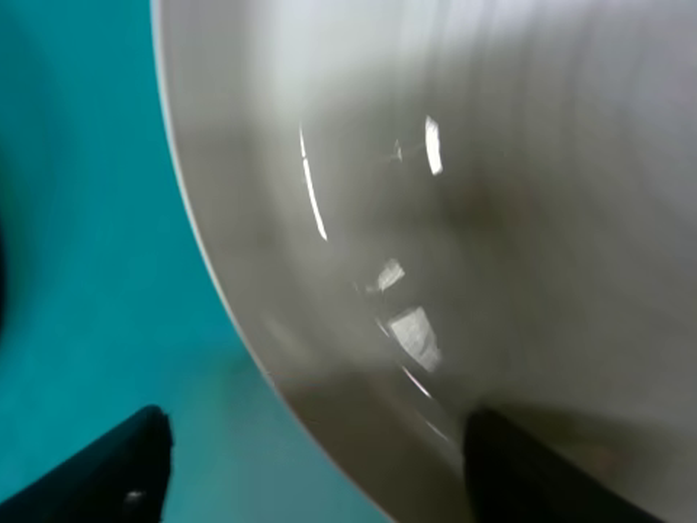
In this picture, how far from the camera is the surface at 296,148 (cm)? 9.1
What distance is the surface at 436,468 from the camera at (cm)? 9.2
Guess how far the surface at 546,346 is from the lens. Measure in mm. 88
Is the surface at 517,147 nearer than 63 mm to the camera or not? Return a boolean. False
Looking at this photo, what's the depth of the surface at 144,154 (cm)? 11.8
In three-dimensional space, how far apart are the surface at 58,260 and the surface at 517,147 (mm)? 123
